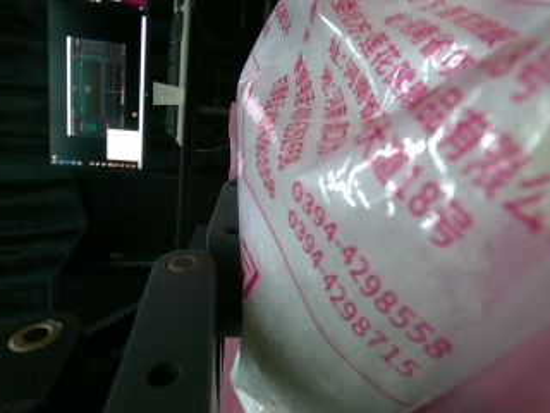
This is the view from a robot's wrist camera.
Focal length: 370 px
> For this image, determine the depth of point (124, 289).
184.7 centimetres.
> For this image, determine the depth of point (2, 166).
239.2 centimetres.
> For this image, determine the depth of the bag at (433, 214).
5.5 centimetres.
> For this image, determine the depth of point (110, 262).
199.1 centimetres.
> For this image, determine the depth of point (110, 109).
193.2 centimetres.
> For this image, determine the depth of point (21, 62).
226.0 centimetres.
